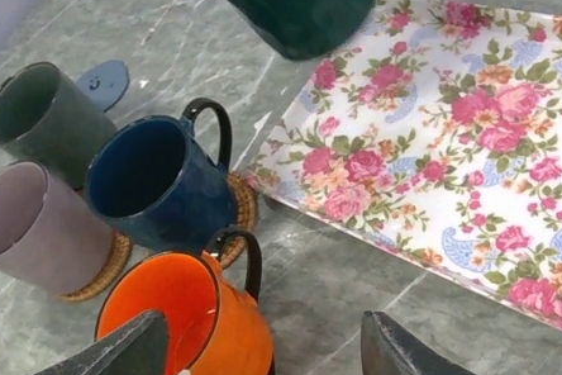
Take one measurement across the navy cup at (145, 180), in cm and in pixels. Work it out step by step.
Actual span: about 10.4 cm
Edge pixels: (85, 185), (227, 174)
Span in pixels = sqrt((227 - 85)^2 + (185 - 174)^2) = 142 px
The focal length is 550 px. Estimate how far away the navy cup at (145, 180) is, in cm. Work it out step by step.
Distance from the camera = focal length * actual span / span in pixels = 550 * 10.4 / 142 = 40.3 cm
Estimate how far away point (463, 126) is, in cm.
39.8
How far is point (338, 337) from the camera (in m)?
0.370
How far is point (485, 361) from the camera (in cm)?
32.5
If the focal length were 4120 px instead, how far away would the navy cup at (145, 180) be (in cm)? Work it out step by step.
Distance from the camera = focal length * actual span / span in pixels = 4120 * 10.4 / 142 = 301.7 cm
